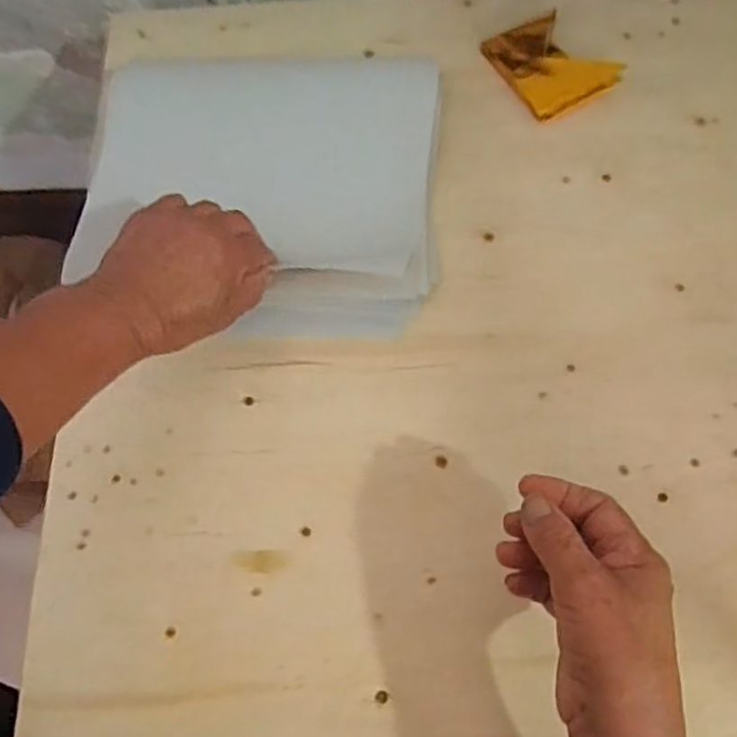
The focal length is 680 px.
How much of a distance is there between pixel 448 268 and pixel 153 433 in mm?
239

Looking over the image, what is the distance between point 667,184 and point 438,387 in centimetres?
24.1

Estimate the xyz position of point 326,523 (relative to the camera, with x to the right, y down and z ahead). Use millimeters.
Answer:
(-26, 99, 426)

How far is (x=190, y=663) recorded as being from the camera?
0.392 meters

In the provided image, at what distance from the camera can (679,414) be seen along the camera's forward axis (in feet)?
1.451

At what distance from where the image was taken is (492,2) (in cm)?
62.8

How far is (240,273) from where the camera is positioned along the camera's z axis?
16.96 inches

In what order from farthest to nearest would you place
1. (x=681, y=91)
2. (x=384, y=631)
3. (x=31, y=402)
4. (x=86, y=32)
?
(x=86, y=32) > (x=681, y=91) > (x=384, y=631) > (x=31, y=402)

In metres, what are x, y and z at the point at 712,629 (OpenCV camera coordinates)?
(0.202, 0.153, 0.382)

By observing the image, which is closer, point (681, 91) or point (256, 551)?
point (256, 551)

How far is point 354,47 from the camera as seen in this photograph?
61.1 centimetres

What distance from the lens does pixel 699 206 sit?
513 millimetres

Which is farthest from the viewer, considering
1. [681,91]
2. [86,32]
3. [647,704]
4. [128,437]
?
[86,32]

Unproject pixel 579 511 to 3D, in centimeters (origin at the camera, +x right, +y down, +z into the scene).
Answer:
(10.8, 7.3, 34.1)

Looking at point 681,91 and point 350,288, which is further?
point 681,91

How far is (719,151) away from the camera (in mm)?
533

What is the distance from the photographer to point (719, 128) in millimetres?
541

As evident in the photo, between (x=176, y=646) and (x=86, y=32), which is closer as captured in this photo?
(x=176, y=646)

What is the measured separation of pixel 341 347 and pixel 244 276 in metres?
0.084

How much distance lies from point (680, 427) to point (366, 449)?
0.206m

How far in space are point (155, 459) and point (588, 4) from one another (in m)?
0.529

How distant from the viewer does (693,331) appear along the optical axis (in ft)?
1.547

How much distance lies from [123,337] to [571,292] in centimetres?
30.3
